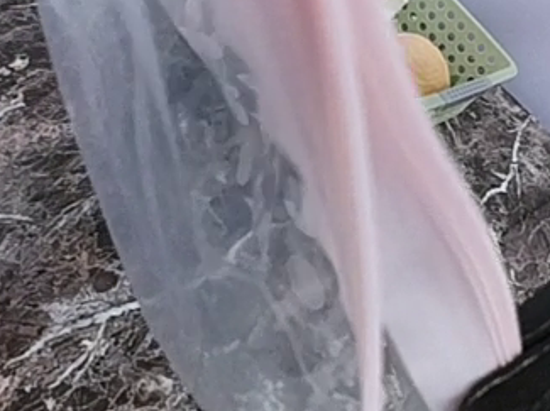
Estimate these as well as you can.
I'd like to know which is nearer the camera: the surface at x=498, y=339 or the surface at x=535, y=136. Answer in a sentence.
=> The surface at x=498, y=339 sits closer.
Range to the surface at x=178, y=378 (mm)? Answer in a sentence.
=> The camera is 304 mm from the surface at x=178, y=378.
Relative to the camera, is the surface at x=542, y=264 farther off than the surface at x=540, y=317? Reply YES or NO.
=> YES
Does the camera see the surface at x=456, y=406 from a shorter distance than the surface at x=100, y=210? Reply YES or NO.
=> YES
How far is the surface at x=100, y=210 from the surface at x=540, y=317 (mm)? Tell me briefly.
=> Roughly 303 mm in a straight line.
How far off is the surface at x=498, y=339 from the surface at x=535, y=136 (mm)? Tell me briefly.
=> 595 mm or so.
Could you work out the distance between the surface at x=542, y=264 and the surface at x=178, y=378 (mm)? Answer in a sentence.
=> That's roughly 345 mm.
